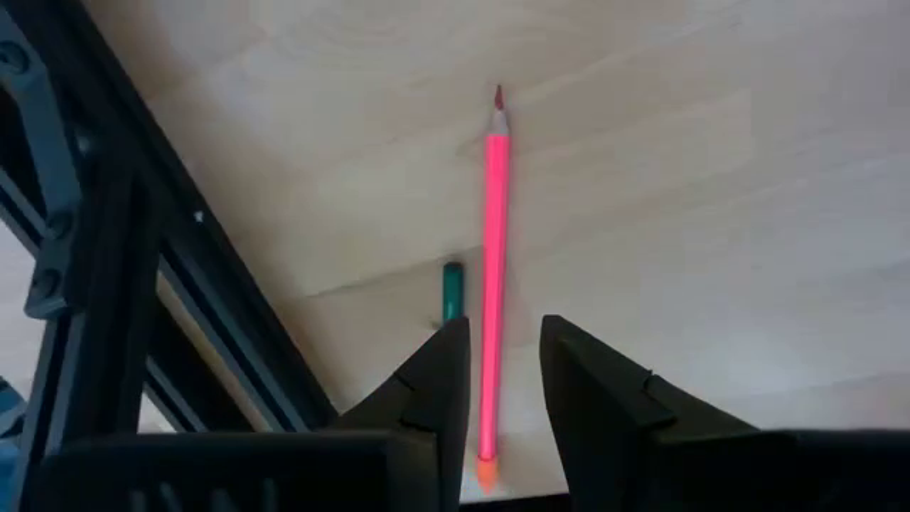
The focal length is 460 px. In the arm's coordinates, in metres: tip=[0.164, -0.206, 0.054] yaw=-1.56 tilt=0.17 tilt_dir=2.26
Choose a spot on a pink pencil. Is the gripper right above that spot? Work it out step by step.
Pink pencil: at (498, 137)
Going straight down, the gripper lands at: (511, 229)
Error right in the image ≈ -0.006 m
Error up in the image ≈ 0.034 m
Image right, in the arm's axes = (cos(yaw), sin(yaw)) = (cos(-1.56), sin(-1.56)) = (0.011, -1.000)
Image up, in the arm's axes = (-sin(yaw), cos(yaw)) = (1.000, 0.011)
Move = error right × image right + error up × image up = -0.006 × (0.011, -1.000) + 0.034 × (1.000, 0.011) = (0.034, 0.006) m
Goal = tip + move = (0.164, -0.206) + (0.034, 0.006) = (0.198, -0.200) m
Length of the move = √(0.034² + 0.006²) = 0.035 m
Lined up (within 0.02 m)? 0.035 ≥ 0.02, so no
